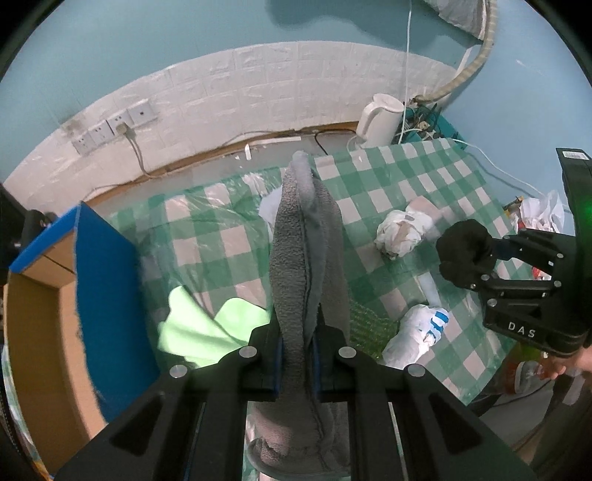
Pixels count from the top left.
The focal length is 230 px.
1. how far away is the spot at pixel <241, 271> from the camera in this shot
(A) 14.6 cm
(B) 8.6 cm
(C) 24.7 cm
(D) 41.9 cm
C
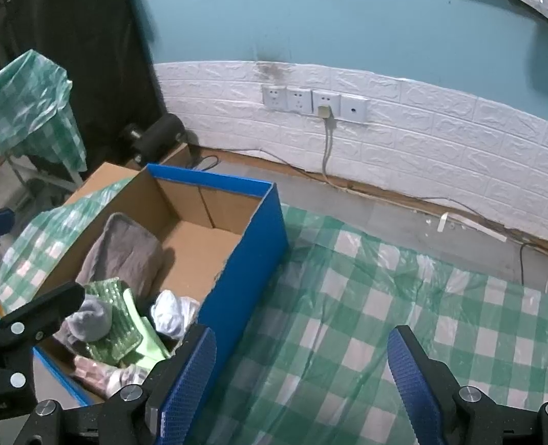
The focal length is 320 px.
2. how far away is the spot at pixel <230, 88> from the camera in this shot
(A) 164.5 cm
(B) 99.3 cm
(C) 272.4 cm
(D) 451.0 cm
B
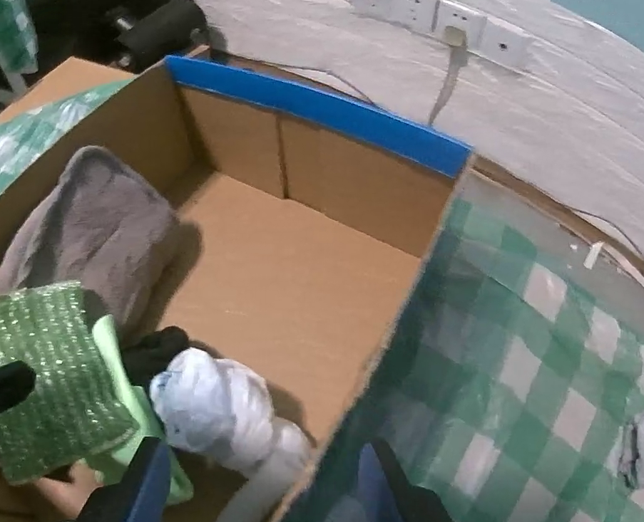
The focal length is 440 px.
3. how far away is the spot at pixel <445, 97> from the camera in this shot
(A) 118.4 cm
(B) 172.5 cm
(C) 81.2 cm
C
